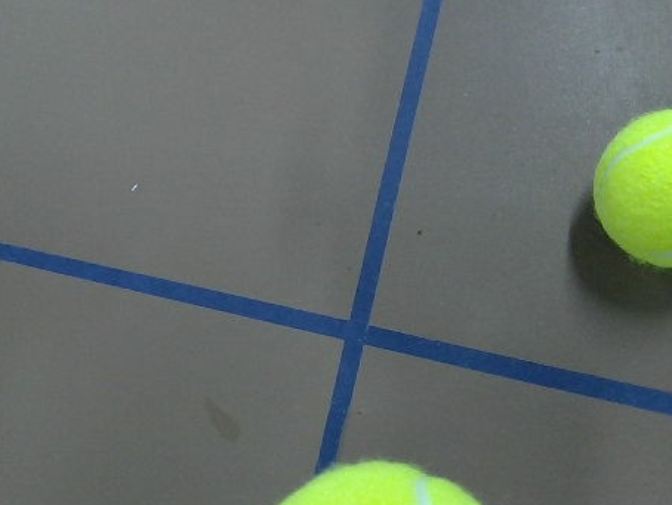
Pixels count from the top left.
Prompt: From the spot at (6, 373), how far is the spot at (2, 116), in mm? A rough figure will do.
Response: 159 millimeters

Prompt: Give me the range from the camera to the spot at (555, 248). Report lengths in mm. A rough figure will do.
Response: 342 millimeters

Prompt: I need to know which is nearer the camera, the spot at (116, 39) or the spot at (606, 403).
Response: the spot at (606, 403)

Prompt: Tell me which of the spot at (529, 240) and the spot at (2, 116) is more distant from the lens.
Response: the spot at (2, 116)

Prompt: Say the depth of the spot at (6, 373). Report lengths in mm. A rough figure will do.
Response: 391 millimeters

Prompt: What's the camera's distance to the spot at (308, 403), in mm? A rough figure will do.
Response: 354 millimeters

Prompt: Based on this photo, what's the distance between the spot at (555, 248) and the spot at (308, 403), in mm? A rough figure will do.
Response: 147 millimeters

